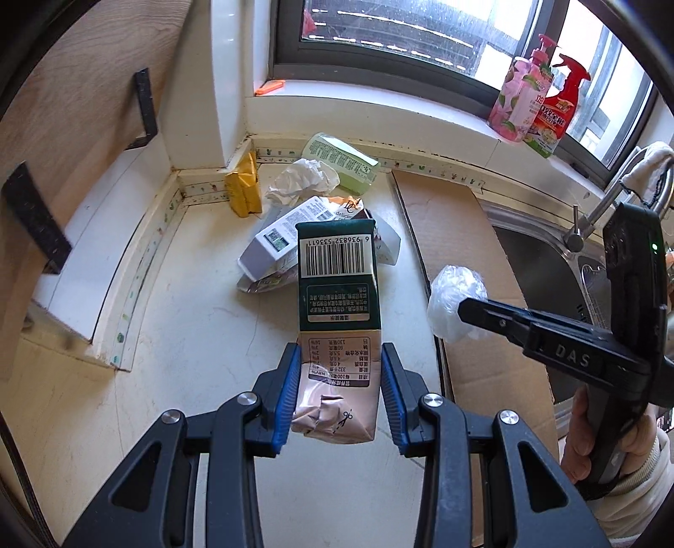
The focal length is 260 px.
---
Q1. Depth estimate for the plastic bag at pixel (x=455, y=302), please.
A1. Around 18.4 centimeters

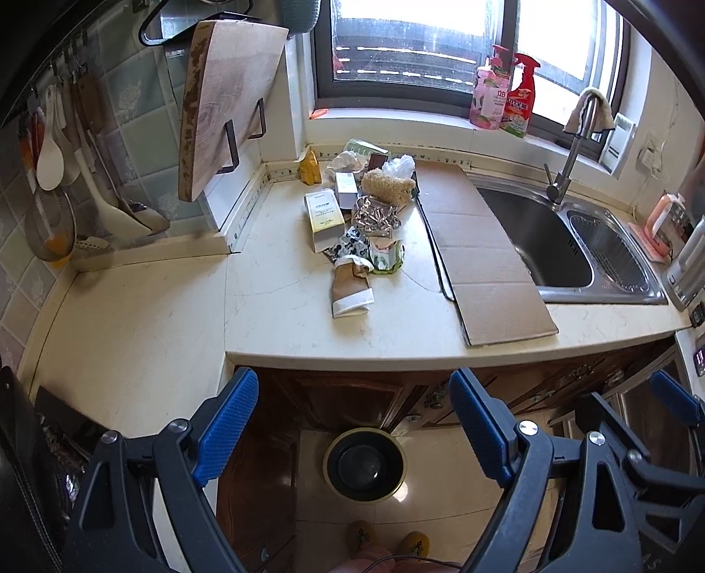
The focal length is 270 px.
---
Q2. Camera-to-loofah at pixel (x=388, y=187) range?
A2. Around 40.3 centimeters

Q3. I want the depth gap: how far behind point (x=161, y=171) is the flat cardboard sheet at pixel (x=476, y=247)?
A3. Around 12.8 centimeters

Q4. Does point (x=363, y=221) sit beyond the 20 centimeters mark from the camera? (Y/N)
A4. Y

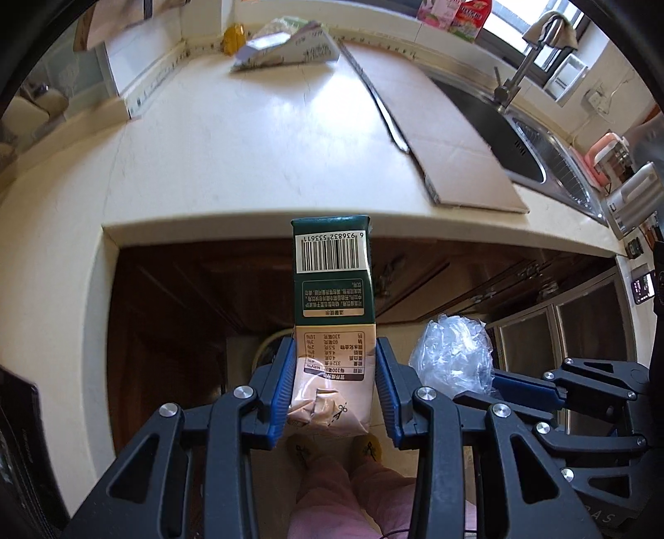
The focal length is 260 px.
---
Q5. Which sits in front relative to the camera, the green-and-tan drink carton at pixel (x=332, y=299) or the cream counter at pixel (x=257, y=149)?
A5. The green-and-tan drink carton

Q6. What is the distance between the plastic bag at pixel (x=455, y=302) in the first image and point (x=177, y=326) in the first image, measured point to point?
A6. Around 26.4 centimeters

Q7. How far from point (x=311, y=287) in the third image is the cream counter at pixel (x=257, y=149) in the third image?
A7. Around 17.4 centimeters

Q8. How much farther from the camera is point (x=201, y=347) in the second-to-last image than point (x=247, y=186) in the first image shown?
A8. 4.3 centimeters

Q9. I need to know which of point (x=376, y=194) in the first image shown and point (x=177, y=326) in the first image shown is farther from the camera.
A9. Point (x=376, y=194) in the first image shown

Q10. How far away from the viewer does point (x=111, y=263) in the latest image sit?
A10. Around 18.1 centimeters

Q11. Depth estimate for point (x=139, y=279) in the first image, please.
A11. Around 24.4 centimeters

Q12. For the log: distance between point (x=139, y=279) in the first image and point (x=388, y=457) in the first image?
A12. Around 32.9 centimeters

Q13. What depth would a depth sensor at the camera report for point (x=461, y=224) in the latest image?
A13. Around 23.5 centimeters

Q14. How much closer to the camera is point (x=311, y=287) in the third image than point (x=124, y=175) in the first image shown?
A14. 7.9 centimeters

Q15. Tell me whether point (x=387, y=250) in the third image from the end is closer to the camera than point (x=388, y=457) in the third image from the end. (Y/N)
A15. N

